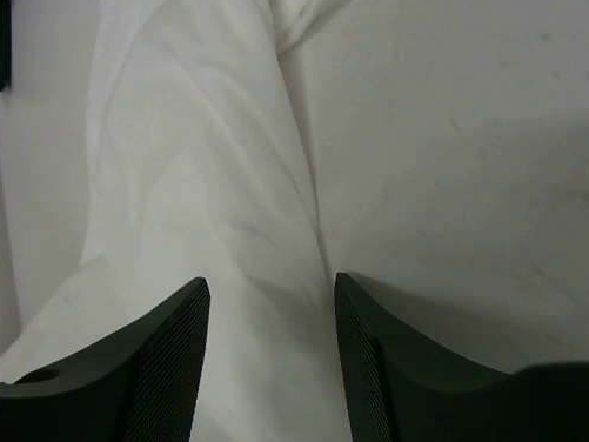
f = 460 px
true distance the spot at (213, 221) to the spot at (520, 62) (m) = 0.12
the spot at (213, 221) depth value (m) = 0.18
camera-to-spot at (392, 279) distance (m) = 0.14
